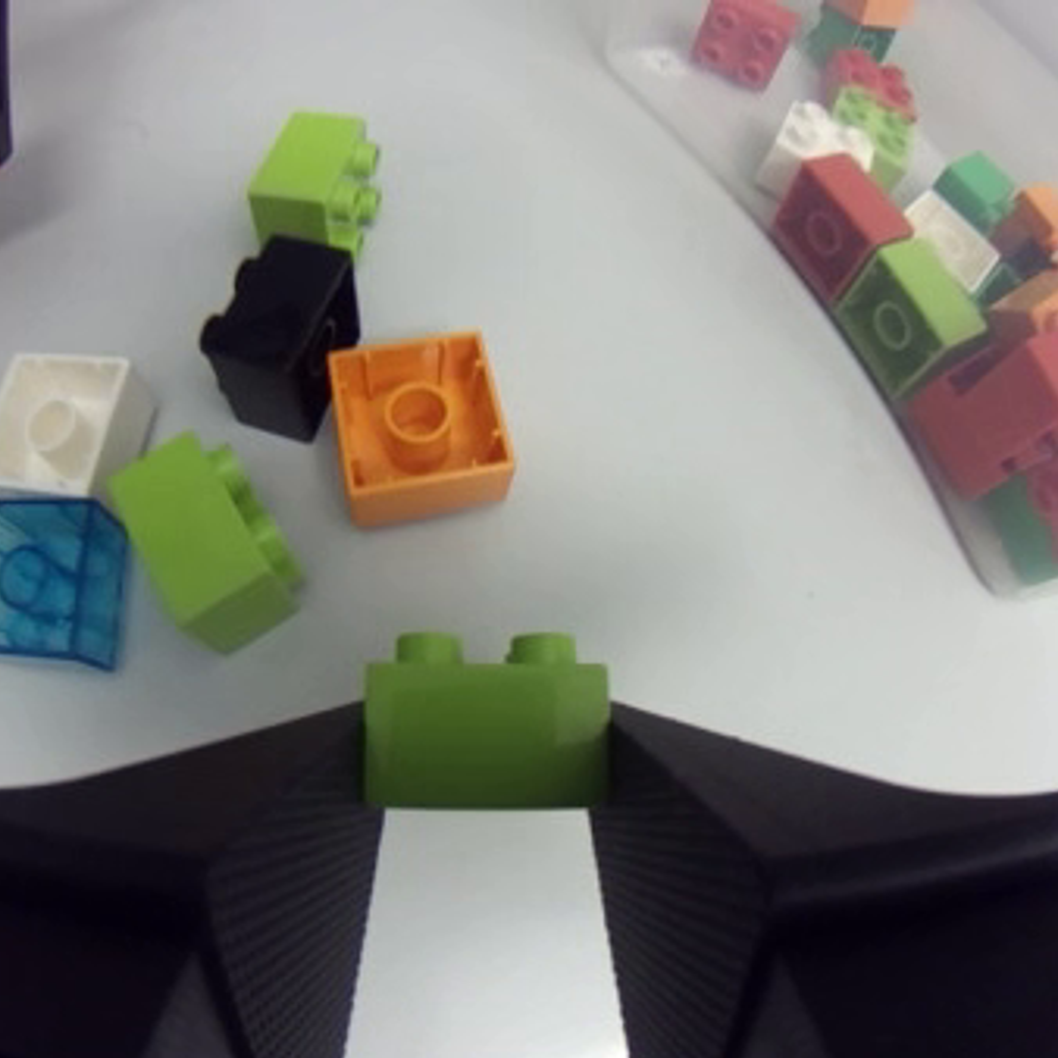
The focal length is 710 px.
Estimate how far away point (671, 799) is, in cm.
6.2
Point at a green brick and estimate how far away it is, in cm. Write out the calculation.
Location: (486, 718)
Edges: (364, 721), (608, 721)
Apparent size = 608 - 364 = 244 px
True size: about 3.0 cm
Depth = focal length * true size / apparent size = 710 * 3.0 / 244 = 8.7 cm
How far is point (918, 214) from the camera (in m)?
0.13
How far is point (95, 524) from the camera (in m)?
0.12
